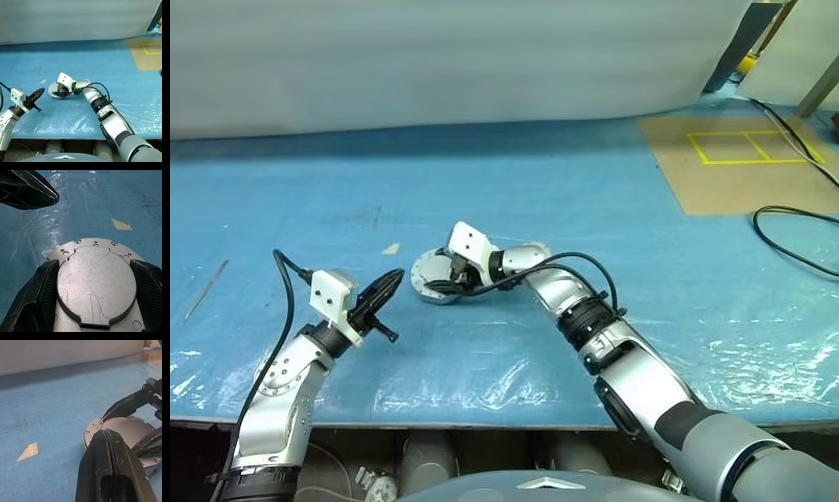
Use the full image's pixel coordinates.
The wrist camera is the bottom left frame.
Query: What's the distance to the disc near (130, 429) from the camera position (cm)? Answer in JSON.
Result: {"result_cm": 15.8}
Query: Depth check: which is nearer the camera, the point at (150, 362) or the point at (94, 381)? Answer in JSON.
Result: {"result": "point at (94, 381)"}
Query: What's the camera depth reading for the point at (37, 414) (cm)? Answer in JSON.
Result: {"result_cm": 27.9}
